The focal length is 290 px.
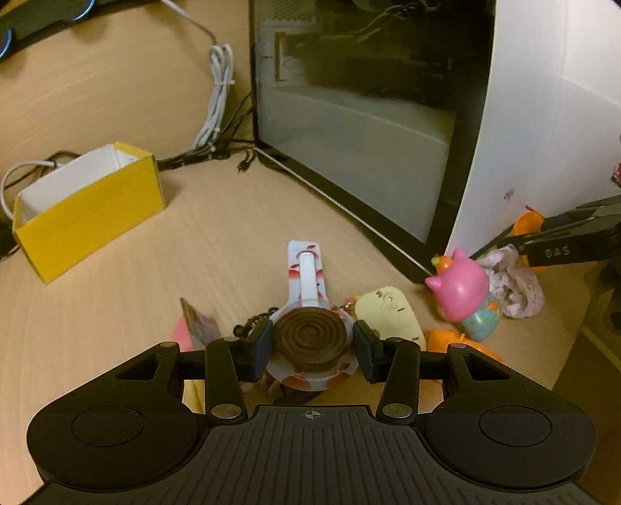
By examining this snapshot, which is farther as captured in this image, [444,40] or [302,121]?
[302,121]

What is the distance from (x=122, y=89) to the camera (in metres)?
0.33

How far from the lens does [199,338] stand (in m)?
0.17

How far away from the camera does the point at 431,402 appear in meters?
0.16

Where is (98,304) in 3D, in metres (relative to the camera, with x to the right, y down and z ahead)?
(-0.197, 0.052, 0.213)

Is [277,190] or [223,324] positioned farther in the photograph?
[277,190]

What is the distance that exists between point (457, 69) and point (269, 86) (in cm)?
28.9

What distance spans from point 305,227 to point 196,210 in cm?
14.0

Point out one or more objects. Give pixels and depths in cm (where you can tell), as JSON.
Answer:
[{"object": "lollipop", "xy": [308, 272]}, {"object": "open yellow box", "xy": [89, 210], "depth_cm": 24.5}, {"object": "pink pig toy", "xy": [459, 288], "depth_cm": 18.2}, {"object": "glossy packet", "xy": [200, 324], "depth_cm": 18.2}, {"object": "pale yellow toy", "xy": [389, 315], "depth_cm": 18.2}, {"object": "crumpled wrapper", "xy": [512, 284], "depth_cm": 20.4}]

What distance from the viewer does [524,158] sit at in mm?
209

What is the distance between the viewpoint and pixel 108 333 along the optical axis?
190 mm

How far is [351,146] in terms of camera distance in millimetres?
261

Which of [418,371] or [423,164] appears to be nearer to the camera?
[418,371]

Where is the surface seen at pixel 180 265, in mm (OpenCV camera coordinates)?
(-127, 17, 261)

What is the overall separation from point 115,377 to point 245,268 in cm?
19.9

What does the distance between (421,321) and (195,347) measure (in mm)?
167

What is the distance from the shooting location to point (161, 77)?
13.99 inches

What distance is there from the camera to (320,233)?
0.30 meters
